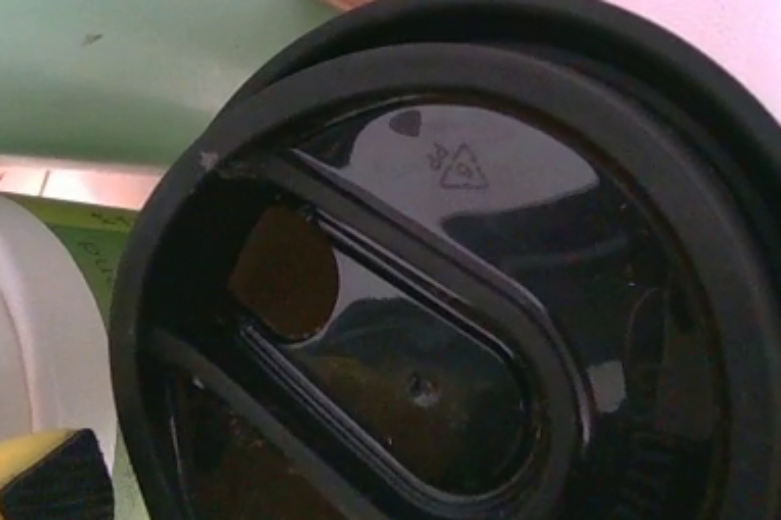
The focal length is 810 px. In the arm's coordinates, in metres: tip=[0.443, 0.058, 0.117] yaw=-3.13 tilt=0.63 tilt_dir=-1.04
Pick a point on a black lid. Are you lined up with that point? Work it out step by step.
Black lid: pixel (488, 323)
Going straight down, the gripper lands at: (493, 470)
Error right in the picture ≈ 0.005 m
Error up in the picture ≈ 0.019 m
Picture right, in the arm's axes = (cos(yaw), sin(yaw)) = (cos(-3.13), sin(-3.13)) = (-1.000, -0.012)
Picture up, in the arm's axes = (-sin(yaw), cos(yaw)) = (0.012, -1.000)
Move = error right * picture right + error up * picture up = 0.005 * (-1.000, -0.012) + 0.019 * (0.012, -1.000) = (-0.005, -0.019) m
Goal = tip + move = (0.443, 0.058) + (-0.005, -0.019) = (0.438, 0.039) m
Length of the move = sqrt((-0.005)^2 + (-0.019)^2) = 0.01965 m
Lined up (within 0.02 m)? 0.01965 < 0.02, so yes
